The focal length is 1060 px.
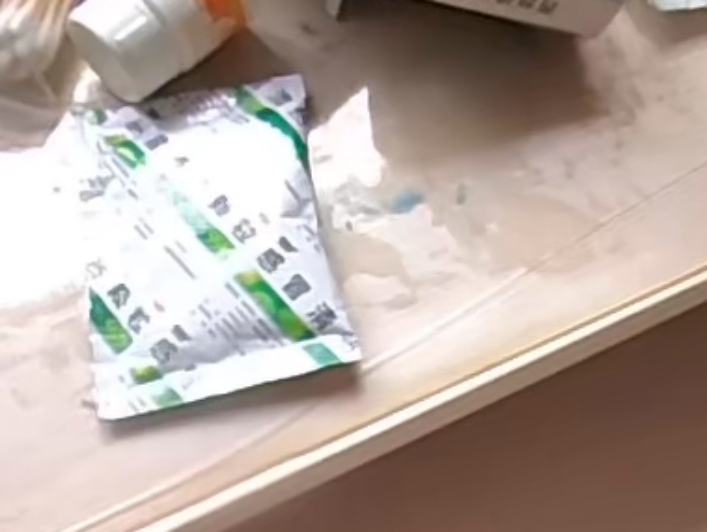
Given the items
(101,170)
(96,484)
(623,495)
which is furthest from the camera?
(623,495)

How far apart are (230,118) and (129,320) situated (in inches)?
2.68

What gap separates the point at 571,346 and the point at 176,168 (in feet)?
0.40

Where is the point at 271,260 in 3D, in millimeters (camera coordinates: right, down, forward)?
(-22, -2, 291)

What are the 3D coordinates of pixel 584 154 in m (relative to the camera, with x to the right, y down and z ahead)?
(0.070, -0.034, 0.317)

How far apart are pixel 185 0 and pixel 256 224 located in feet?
0.23

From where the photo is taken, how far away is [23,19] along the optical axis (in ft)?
1.05

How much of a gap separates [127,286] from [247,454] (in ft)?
0.19

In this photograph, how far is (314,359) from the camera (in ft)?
0.92

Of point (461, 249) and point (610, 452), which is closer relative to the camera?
point (461, 249)

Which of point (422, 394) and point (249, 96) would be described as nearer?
point (422, 394)

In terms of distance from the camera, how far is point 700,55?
1.082 ft

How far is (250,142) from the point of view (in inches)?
12.19

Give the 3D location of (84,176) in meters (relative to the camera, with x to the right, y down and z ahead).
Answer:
(-0.078, -0.026, 0.314)

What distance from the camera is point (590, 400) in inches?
14.25

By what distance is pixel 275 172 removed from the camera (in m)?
0.30

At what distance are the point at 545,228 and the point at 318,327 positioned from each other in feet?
0.24

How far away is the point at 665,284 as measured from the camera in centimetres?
29.6

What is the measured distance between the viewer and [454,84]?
1.076ft

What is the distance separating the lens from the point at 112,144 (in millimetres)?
317

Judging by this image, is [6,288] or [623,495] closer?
[6,288]

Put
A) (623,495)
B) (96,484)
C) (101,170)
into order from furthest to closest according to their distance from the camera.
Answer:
(623,495), (101,170), (96,484)
